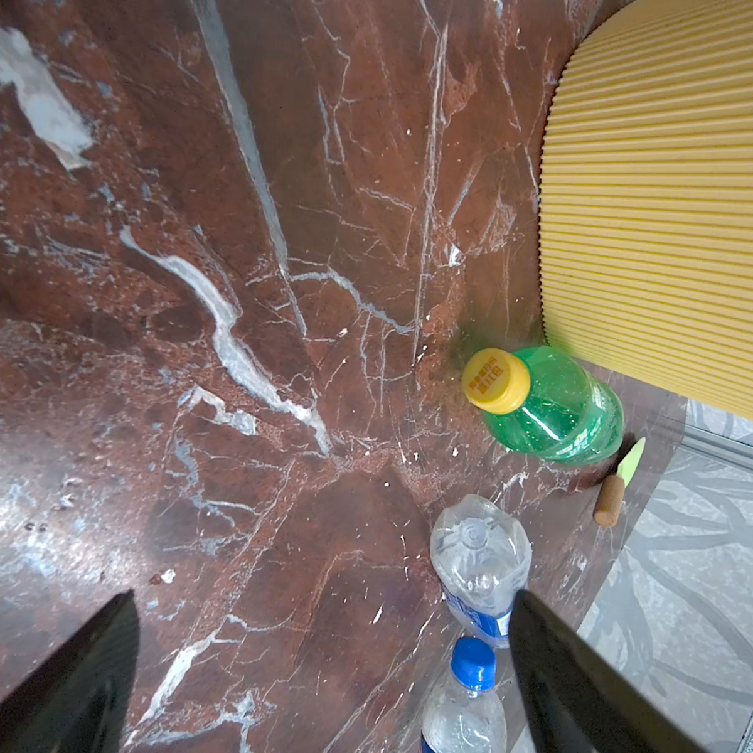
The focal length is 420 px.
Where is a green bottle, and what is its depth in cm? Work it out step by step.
Pixel: (552, 411)
Endpoints: (529, 453), (558, 351)
Span in the image = sqrt((558 - 529)**2 + (453 - 351)**2) = 106 px
Physical span ~ 5.8 cm
Distance from the camera = focal length * physical span / span in the image = 420 * 5.8 / 106 = 23.0 cm
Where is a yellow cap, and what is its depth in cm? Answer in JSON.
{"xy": [494, 374], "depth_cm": 21.4}
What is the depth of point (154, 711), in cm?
18.7
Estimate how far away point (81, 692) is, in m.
0.072
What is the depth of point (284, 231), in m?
0.159
